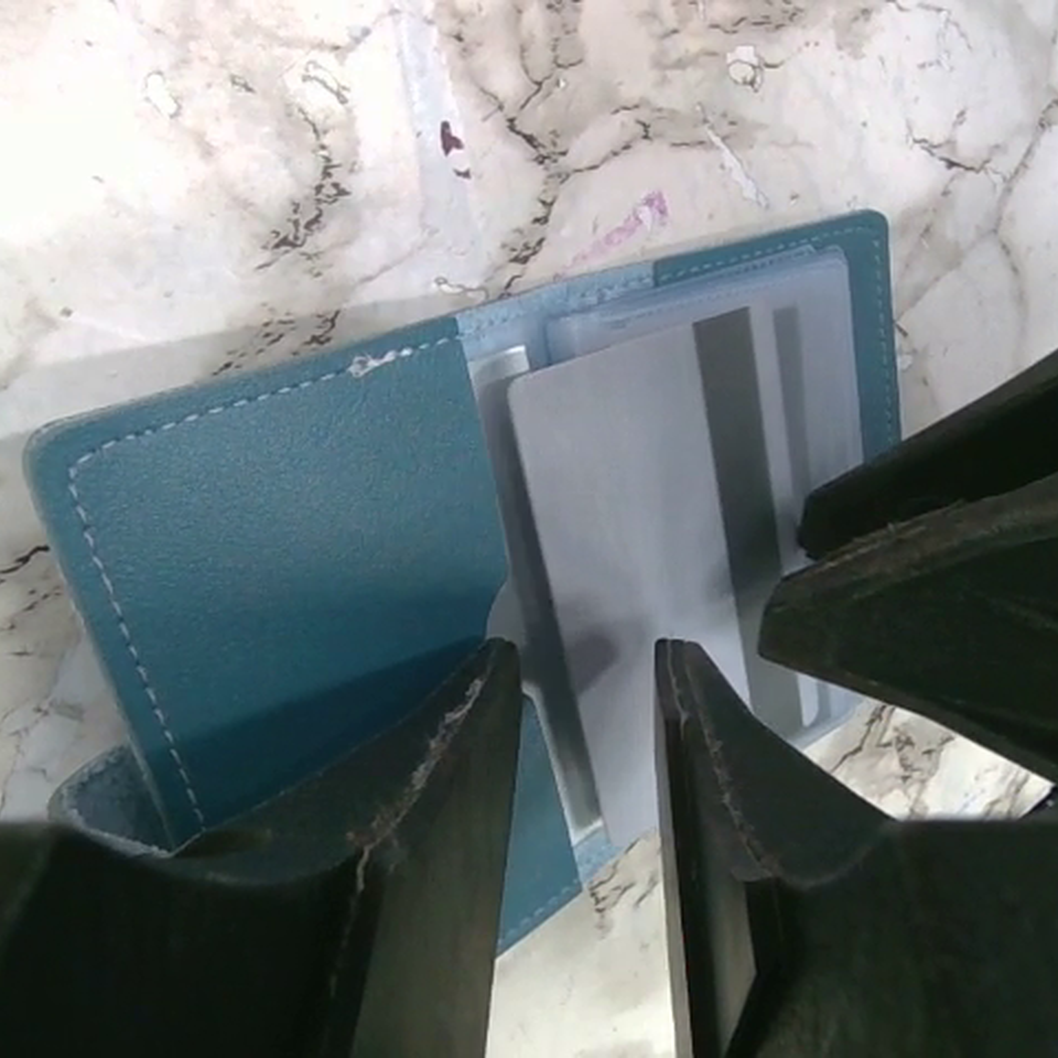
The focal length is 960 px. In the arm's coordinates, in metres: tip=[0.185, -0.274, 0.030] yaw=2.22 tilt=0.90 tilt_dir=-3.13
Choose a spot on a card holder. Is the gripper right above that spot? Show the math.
Card holder: pixel (267, 505)
Spot straight below the gripper: (552, 643)
Gap right in the image ~ -0.046 m
Gap up in the image ~ 0.027 m
Image right, in the arm's axes = (cos(yaw), sin(yaw)) = (cos(2.22), sin(2.22)) = (-0.605, 0.797)
Image up, in the arm's axes = (-sin(yaw), cos(yaw)) = (-0.797, -0.605)
Move = gap right * image right + gap up * image up = -0.046 * (-0.605, 0.797) + 0.027 * (-0.797, -0.605) = (0.006, -0.053) m
Goal = tip + move = (0.185, -0.274) + (0.006, -0.053) = (0.191, -0.327) m
Length of the move = sqrt(0.006**2 + (-0.053)**2) = 0.053 m
Lined up (within 0.02 m)? 0.053 >= 0.02, so no
